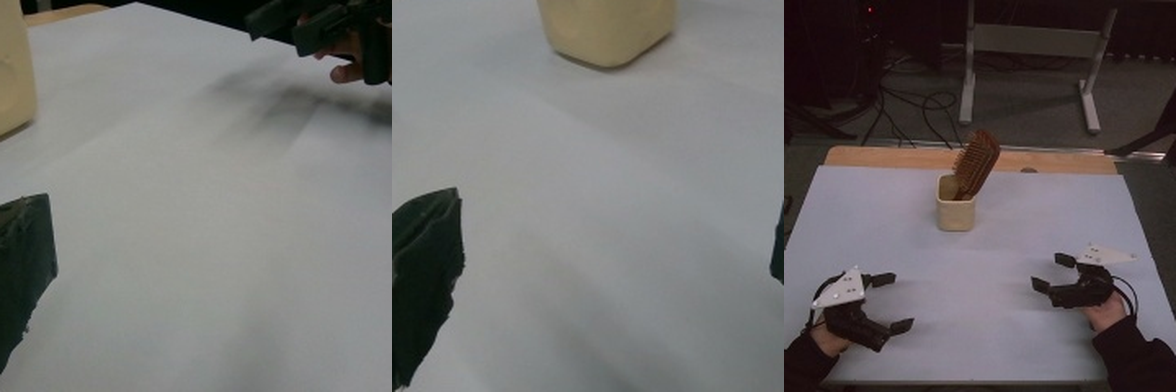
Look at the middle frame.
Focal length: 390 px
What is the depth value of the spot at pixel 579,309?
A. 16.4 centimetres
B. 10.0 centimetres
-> A.
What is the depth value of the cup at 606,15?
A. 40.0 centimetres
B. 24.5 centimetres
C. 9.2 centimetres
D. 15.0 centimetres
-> B.
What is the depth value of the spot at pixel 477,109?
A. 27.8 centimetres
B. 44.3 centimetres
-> A.
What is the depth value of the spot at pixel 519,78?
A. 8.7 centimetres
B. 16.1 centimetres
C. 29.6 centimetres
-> C.
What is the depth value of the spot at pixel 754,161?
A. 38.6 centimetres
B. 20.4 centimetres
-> B.
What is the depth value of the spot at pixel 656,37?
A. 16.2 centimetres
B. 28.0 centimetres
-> B.
